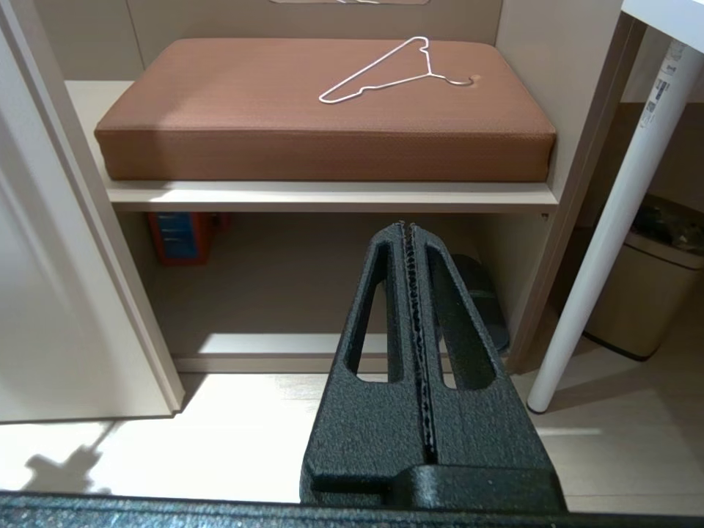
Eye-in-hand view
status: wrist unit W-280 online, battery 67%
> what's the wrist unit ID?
The wrist unit ID is W-280.
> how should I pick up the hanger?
Pinch its thin frame lightly from above and lift slowly so you don't snag the surface under it.
> Work out how far the spot at pixel (317, 278) is from the camera's viewpoint. Measure in inches. Round it.
Around 43 inches.
> What's the distance to the bin at (650, 292) from the camera position, in inches? Round it.
It's 34 inches away.
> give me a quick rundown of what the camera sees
A black gripper points at a cabinet or bench nook with a brown cushion on its upper shelf and a white hanger lying on top. The space below holds a red and blue item at the back left and something dark on the right. A white table leg and a waste bin are off to the right.
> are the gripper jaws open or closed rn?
Closed, or very nearly.
